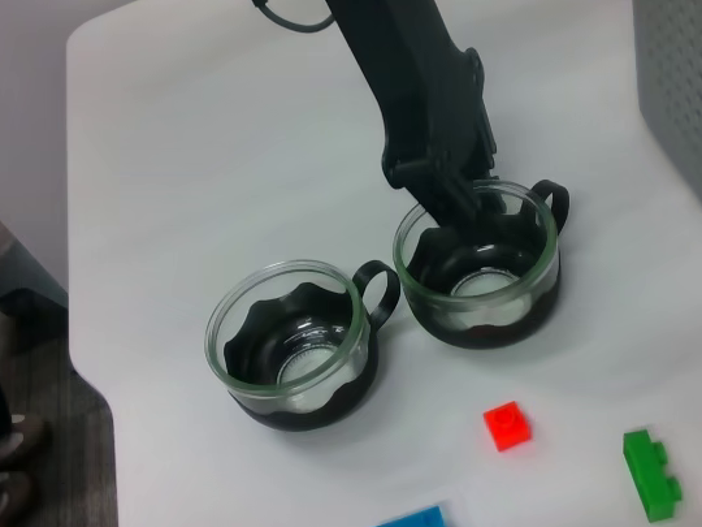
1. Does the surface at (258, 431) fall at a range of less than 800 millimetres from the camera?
yes
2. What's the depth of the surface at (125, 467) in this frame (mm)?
~395 millimetres
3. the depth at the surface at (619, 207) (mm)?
~408 millimetres
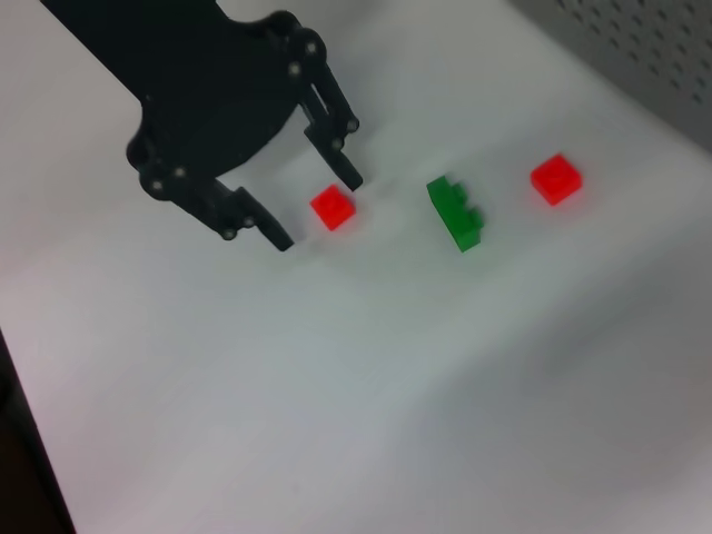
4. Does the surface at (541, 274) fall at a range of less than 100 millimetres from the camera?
no
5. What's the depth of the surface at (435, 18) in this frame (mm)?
~356 millimetres
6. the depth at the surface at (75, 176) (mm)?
~393 millimetres
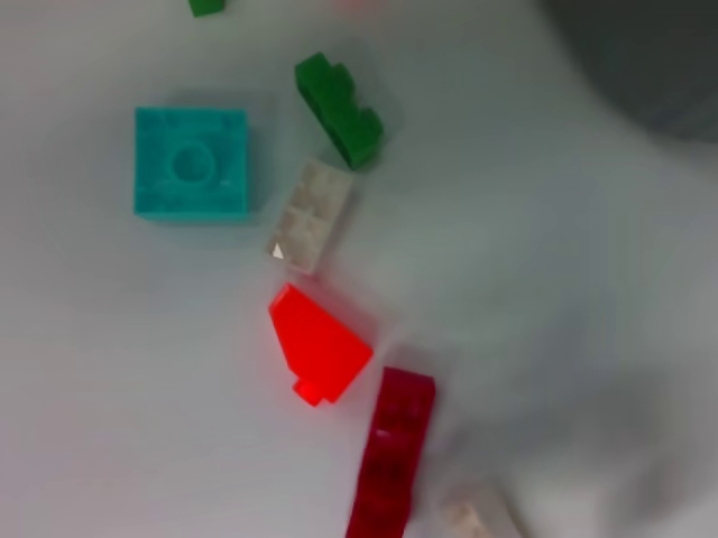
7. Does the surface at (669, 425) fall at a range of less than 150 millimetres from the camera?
no
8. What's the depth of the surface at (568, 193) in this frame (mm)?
~212 millimetres
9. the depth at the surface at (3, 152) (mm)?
~206 millimetres
